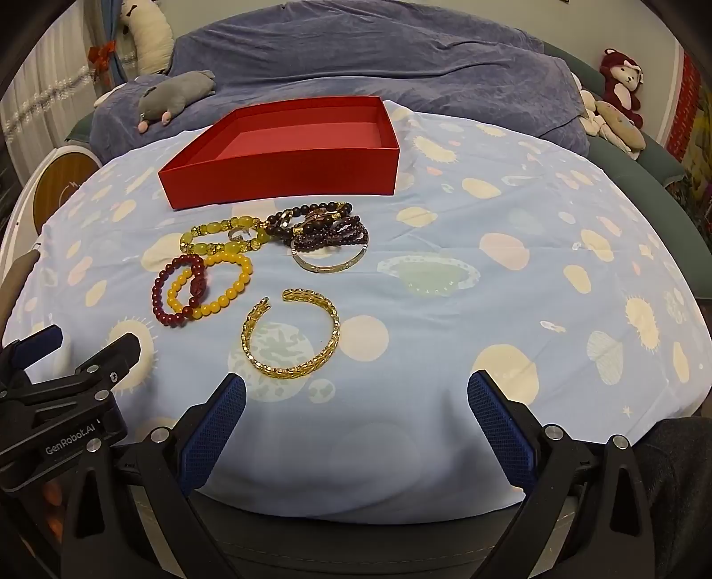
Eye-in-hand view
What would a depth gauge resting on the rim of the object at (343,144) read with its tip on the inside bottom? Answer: 0.047 meters.
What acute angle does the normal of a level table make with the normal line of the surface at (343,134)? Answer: 1°.
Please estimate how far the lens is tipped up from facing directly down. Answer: 39°.
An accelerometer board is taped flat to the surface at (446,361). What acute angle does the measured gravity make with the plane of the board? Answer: 90°.
